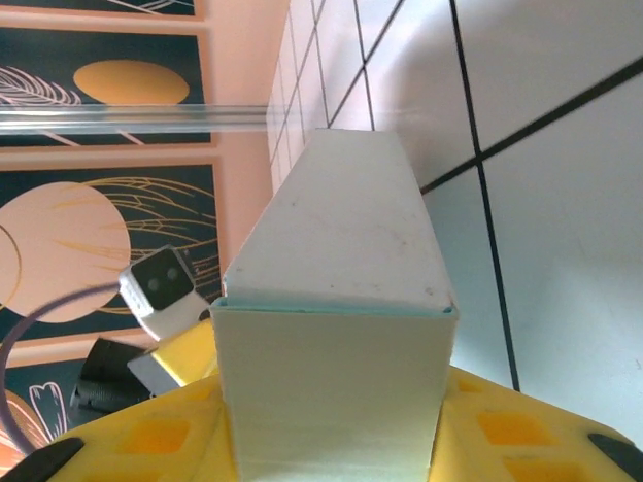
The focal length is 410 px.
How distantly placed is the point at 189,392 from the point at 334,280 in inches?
1.49

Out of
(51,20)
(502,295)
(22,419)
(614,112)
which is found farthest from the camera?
(22,419)

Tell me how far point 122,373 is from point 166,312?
7.4 cm

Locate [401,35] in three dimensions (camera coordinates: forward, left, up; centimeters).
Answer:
(21.4, -4.2, 10.9)

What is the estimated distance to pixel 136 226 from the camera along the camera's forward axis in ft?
2.52

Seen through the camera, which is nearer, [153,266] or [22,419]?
[153,266]

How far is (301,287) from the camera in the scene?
0.07 metres

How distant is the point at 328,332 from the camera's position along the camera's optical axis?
0.07 m

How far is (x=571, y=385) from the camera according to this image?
0.12 metres

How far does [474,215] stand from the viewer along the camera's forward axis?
0.541 feet

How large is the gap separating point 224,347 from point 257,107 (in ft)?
2.68

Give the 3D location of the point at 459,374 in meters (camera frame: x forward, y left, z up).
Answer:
(0.085, -0.029, -0.028)

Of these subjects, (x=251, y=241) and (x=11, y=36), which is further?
(x=11, y=36)

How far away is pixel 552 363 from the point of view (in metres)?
0.13

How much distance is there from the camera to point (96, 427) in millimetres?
67

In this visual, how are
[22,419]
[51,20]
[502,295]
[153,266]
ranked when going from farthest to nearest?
[22,419] > [51,20] > [153,266] > [502,295]

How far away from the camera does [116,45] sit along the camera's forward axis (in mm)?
590

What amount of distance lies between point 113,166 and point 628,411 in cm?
84.3

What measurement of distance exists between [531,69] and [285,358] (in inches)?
4.75

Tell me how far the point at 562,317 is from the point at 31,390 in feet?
2.76

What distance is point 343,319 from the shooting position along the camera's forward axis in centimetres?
6.4

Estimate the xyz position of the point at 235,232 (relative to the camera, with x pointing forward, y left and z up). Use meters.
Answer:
(0.803, 0.170, 0.017)

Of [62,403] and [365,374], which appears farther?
[62,403]
